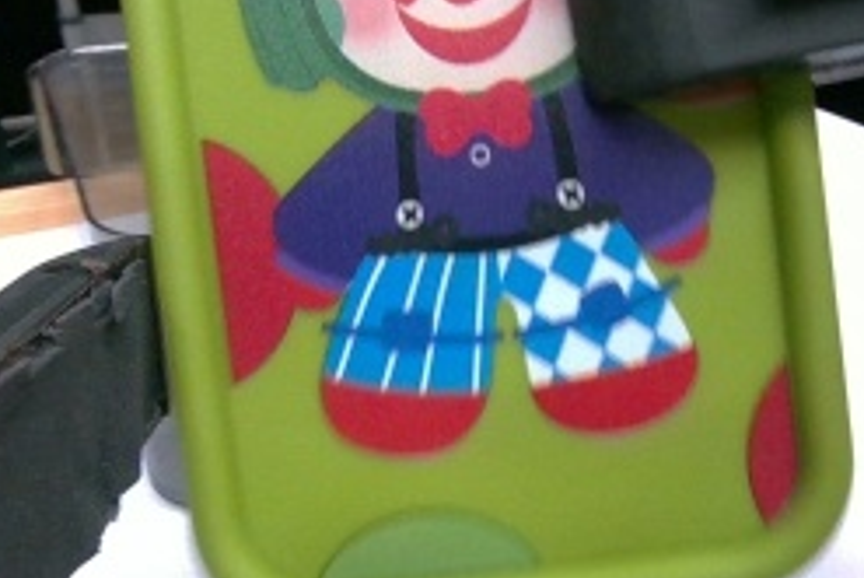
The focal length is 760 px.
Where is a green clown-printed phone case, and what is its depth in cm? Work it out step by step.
Location: (498, 285)
Opposite edges: (155, 238), (816, 163)
Apparent span = sqrt((816 - 155)**2 + (238 - 163)**2) = 665 px
Actual span ~ 7.4 cm
Depth = focal length * actual span / apparent span = 760 * 7.4 / 665 = 8.5 cm
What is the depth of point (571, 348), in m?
0.086
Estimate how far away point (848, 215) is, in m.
0.436
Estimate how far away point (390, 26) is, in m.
0.085
